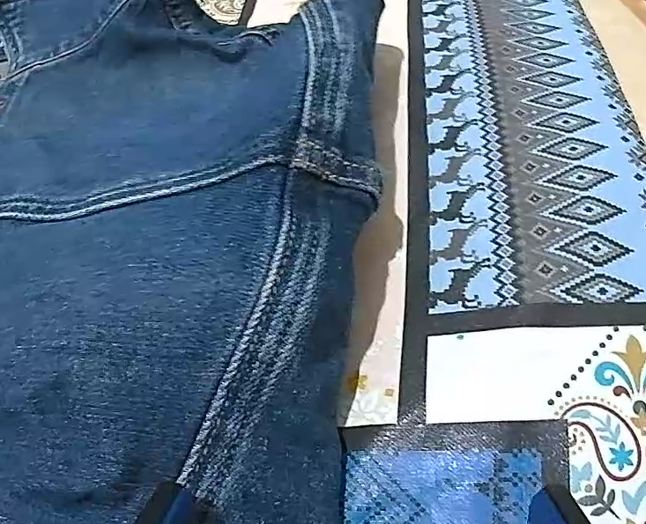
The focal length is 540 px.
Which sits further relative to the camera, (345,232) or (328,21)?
(328,21)

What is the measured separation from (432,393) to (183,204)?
8.7 cm

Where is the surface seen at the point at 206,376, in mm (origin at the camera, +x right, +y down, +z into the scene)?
(-29, 27, 128)

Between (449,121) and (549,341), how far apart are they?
9.6 cm

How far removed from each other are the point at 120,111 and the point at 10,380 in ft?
0.48

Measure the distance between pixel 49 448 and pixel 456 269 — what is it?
12.6cm

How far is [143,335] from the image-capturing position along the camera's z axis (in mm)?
133

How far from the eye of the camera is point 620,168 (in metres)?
0.16

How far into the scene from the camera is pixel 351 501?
0.415ft

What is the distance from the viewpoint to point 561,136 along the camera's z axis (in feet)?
0.59

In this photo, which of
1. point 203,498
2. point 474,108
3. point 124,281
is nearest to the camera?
point 203,498

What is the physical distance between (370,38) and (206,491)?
15.5cm

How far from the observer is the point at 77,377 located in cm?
12.9

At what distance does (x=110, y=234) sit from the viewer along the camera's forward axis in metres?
0.15

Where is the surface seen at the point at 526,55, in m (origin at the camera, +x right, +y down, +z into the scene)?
(0.084, -0.092, 0.211)

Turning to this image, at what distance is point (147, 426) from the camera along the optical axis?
4.83 inches

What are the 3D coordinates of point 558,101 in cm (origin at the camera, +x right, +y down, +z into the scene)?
(8.8, -6.5, 19.0)

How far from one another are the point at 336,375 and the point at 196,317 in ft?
0.13

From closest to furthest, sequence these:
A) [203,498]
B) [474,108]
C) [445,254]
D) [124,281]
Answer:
[203,498] → [124,281] → [445,254] → [474,108]

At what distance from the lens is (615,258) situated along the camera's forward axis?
14.7cm

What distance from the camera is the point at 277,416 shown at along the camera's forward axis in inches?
5.05

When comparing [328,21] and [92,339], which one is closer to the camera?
[92,339]

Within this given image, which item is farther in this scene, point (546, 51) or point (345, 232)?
point (546, 51)
